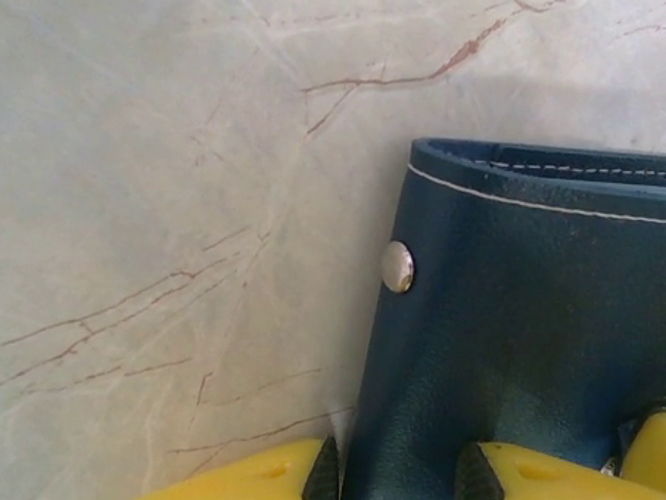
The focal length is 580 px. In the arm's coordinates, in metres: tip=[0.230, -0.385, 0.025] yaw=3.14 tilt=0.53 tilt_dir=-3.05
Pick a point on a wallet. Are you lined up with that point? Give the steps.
Wallet: at (578, 286)
Where the gripper would land: (403, 470)
Offset right in the image ≈ 0.021 m
Offset up in the image ≈ 0.032 m
Image right, in the arm's axes = (cos(yaw), sin(yaw)) = (cos(3.14), sin(3.14)) = (-1.000, 0.002)
Image up, in the arm's axes = (-sin(yaw), cos(yaw)) = (-0.002, -1.000)
Move = offset right · image right + offset up · image up = 0.021 · (-1.000, 0.002) + 0.032 · (-0.002, -1.000) = (-0.021, -0.032) m
Target = tip + move = (0.230, -0.385) + (-0.021, -0.032) = (0.209, -0.417) m
Length of the move = √((-0.021)² + (-0.032)²) = 0.038 m
Lined up (within 0.02 m)? 0.038 ≥ 0.02, so no
